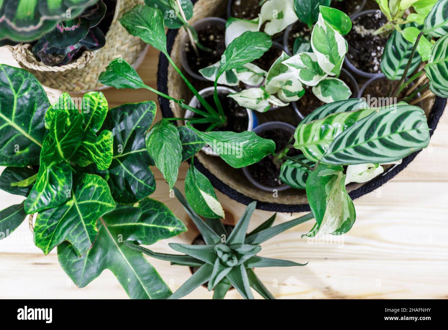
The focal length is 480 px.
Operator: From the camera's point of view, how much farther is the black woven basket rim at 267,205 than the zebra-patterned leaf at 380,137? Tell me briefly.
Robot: About 197 mm further away.
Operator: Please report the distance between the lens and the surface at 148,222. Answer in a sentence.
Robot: It's 621 mm away.
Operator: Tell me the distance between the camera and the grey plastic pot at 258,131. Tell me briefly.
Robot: Looks like 718 mm.
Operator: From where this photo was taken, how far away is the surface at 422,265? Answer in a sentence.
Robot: The camera is 788 mm from the surface at 422,265.
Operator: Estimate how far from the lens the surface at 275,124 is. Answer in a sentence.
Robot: The camera is 714 mm from the surface at 275,124.
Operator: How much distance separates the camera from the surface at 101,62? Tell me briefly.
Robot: About 692 mm.
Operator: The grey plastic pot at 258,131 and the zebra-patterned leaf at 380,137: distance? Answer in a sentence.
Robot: That's roughly 293 mm.
